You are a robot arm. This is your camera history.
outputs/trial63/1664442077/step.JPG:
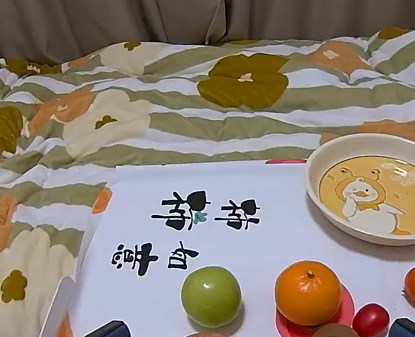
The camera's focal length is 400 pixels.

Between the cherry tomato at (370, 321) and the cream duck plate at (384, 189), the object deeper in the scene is the cream duck plate.
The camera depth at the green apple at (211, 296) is 0.33 meters.
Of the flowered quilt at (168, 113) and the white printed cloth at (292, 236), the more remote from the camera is the flowered quilt.
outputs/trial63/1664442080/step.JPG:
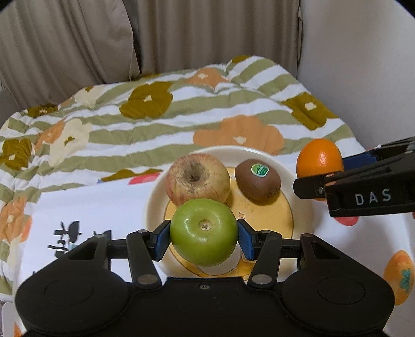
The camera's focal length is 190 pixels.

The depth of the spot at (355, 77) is 0.60 meters.
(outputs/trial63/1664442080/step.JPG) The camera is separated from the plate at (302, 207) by 0.21 meters.
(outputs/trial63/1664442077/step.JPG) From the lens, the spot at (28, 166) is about 0.97 meters away.
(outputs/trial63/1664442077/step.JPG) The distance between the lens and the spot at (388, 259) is 0.38 meters.
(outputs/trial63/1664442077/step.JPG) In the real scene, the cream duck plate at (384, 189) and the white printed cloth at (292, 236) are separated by 0.14 meters, point to point.
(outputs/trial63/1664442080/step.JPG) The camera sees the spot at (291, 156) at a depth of 0.32 meters.
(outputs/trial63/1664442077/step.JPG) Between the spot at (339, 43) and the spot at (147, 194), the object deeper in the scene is the spot at (339, 43).
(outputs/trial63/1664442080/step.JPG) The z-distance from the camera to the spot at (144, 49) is 0.87 meters.
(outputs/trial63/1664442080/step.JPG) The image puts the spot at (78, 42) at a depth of 0.74 meters.
